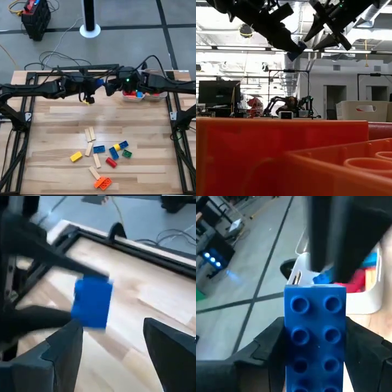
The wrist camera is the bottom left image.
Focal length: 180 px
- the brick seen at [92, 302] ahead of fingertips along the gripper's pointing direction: 0.4 inches.
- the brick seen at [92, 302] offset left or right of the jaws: 0.6 inches left.
